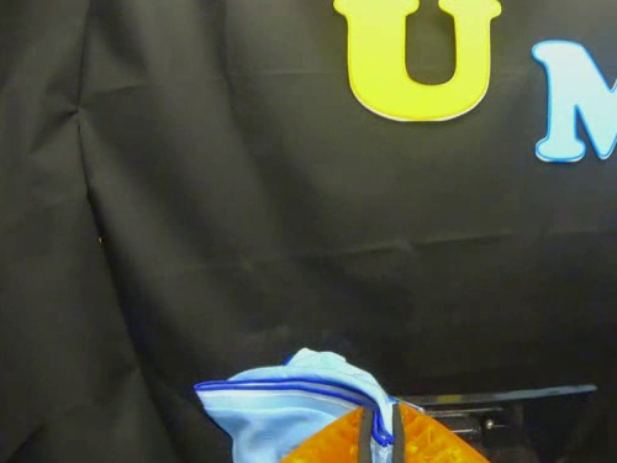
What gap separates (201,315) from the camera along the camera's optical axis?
770 mm

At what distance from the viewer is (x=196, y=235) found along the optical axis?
742mm

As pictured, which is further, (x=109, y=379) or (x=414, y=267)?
(x=414, y=267)

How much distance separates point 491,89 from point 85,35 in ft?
2.585

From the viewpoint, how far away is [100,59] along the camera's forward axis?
0.573 meters

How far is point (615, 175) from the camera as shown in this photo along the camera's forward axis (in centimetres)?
70.9

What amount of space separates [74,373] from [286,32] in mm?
774

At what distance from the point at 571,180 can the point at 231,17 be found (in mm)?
791

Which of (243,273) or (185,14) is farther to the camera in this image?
(243,273)

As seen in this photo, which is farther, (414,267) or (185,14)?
(414,267)

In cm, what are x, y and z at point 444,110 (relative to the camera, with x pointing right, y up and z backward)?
(25.9, 27.7, -73.1)

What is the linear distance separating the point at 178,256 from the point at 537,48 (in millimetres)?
867

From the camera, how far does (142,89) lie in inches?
24.30

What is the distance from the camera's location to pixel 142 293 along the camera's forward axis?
711 mm

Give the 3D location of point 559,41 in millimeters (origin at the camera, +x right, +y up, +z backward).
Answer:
(509, 482, -651)

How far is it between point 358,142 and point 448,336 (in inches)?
20.80

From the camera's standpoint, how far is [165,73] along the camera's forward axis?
2.046 ft

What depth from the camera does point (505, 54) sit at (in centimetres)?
68.2

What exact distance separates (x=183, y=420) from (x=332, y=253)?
1.760 feet

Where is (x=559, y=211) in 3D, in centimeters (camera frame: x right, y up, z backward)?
(54.0, 5.3, -75.6)

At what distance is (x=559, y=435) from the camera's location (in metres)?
0.319
